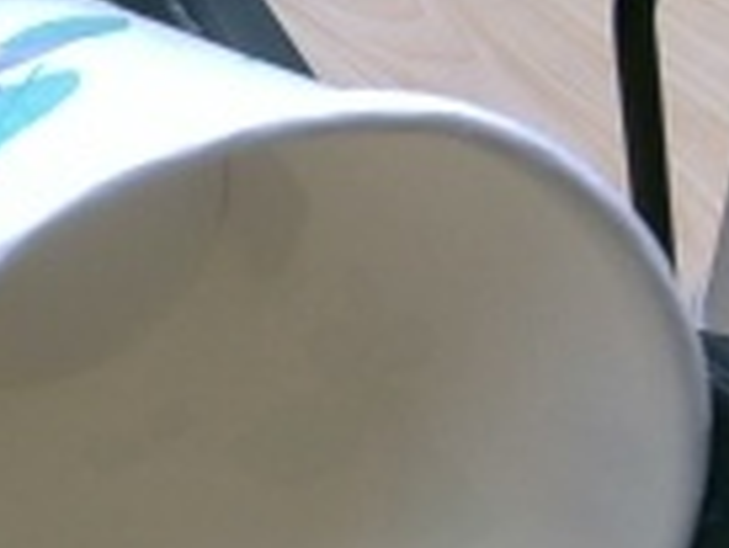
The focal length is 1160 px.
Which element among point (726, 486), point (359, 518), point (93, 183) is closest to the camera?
point (93, 183)

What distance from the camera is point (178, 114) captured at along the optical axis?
0.224ft

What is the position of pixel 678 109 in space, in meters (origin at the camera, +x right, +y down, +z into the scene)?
(0.091, -0.050, 0.387)

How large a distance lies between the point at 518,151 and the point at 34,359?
0.263 ft

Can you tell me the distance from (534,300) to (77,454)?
59 millimetres

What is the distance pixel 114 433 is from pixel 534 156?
0.072 m

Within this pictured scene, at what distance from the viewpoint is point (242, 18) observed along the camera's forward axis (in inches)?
5.82

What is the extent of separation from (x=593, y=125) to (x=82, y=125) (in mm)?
328

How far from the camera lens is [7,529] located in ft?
0.385

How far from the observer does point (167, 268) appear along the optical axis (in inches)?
5.56

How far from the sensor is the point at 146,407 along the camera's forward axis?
0.444 feet

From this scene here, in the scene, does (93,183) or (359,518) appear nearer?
(93,183)

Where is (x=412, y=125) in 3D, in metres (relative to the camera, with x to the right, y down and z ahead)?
(0.002, -0.009, 0.071)

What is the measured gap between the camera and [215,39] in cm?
14.7

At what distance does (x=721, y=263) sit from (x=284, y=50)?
9.8cm

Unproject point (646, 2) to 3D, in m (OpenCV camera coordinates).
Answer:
(0.043, -0.043, 0.202)

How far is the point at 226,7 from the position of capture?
0.487ft

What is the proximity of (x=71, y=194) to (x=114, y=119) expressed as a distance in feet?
0.034

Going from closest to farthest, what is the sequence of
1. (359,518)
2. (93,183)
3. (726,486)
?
(93,183) < (726,486) < (359,518)

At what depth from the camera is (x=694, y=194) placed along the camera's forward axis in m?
0.351

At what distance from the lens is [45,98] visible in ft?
0.263
